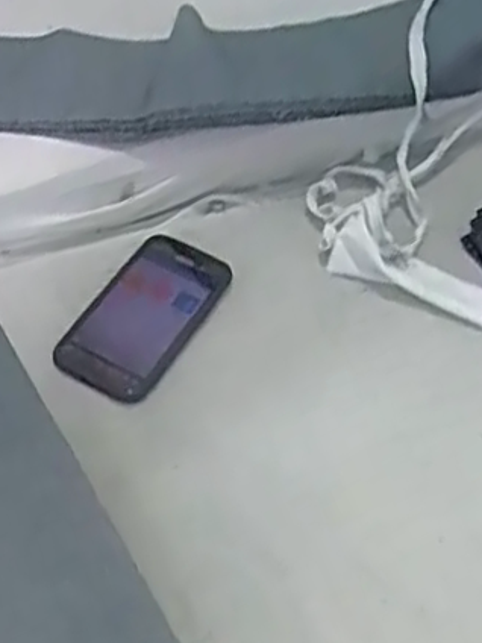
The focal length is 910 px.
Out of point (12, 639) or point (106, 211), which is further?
point (106, 211)

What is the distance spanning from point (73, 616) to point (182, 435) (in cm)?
14.6

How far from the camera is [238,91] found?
0.754 m

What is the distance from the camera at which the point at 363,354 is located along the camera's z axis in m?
0.701

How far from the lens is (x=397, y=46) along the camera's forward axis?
799 mm

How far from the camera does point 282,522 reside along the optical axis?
0.596 meters

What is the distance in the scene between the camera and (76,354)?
655 mm

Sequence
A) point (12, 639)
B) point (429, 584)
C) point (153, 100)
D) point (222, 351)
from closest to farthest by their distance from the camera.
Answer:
point (12, 639)
point (429, 584)
point (222, 351)
point (153, 100)

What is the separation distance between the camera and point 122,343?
659 millimetres

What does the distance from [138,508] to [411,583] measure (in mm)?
181

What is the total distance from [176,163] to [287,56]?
0.139 m

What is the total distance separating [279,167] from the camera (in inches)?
32.21

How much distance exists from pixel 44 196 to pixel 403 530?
1.231 feet

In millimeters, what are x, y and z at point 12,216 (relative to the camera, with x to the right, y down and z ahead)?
(-182, -84, 722)

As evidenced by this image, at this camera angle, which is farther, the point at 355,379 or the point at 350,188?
the point at 350,188

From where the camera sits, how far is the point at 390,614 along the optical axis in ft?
1.873

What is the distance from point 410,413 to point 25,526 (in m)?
0.284

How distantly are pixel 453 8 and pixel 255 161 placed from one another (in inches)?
8.59

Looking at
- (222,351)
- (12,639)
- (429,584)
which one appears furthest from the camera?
(222,351)

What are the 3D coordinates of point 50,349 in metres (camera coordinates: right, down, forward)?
(-0.140, 0.021, 0.665)

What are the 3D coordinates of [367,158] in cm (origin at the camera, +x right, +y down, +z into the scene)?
(11.2, -14.6, 84.7)

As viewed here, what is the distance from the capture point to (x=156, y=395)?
2.127ft
